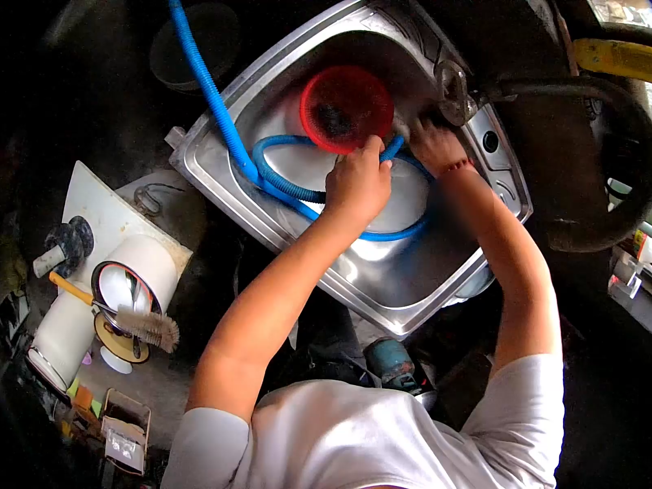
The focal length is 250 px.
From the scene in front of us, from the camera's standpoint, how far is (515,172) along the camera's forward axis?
1.161ft

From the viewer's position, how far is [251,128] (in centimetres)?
43.1

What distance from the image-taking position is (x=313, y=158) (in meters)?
0.508

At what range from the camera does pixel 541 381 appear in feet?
0.470

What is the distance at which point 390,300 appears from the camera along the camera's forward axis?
442 millimetres

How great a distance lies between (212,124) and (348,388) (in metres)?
0.371

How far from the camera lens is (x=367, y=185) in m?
0.276

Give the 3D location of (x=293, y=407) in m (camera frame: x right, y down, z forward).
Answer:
(-0.039, 0.169, 0.220)

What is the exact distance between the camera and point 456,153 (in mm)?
333

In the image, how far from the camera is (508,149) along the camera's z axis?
33.1 centimetres

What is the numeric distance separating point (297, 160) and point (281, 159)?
3.4 cm

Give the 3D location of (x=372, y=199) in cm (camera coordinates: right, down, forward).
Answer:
(5.2, -5.2, 27.7)

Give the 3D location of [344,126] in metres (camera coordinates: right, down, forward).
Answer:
(0.030, -0.225, 0.442)

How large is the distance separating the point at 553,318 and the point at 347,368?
0.319 m

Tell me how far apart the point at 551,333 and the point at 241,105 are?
1.498 feet

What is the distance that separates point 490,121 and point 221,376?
1.681ft

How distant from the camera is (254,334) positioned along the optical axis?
0.235 m
